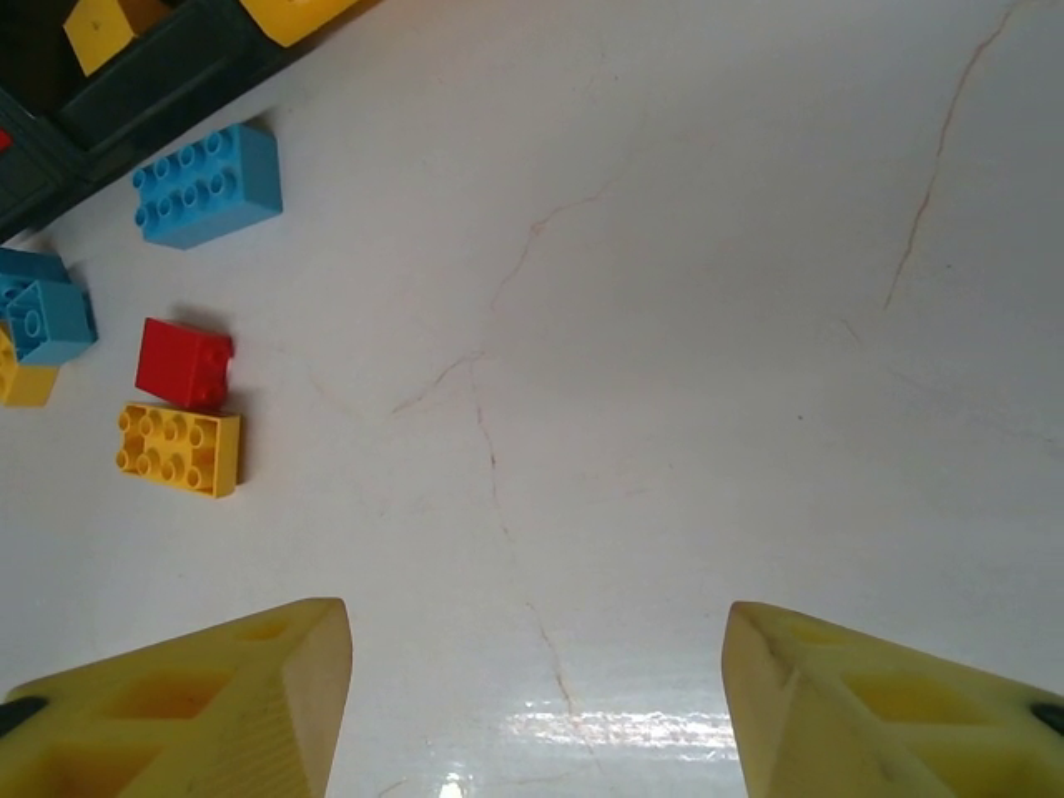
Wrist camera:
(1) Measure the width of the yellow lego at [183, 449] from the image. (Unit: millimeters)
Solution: 30 millimeters
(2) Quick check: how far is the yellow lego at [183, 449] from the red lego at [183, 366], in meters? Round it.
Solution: 0.03 meters
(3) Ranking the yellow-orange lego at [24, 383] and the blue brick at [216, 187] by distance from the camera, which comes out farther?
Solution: The yellow-orange lego
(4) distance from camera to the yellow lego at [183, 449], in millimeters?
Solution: 262 millimeters
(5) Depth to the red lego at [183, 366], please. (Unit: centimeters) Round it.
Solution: 27 centimeters
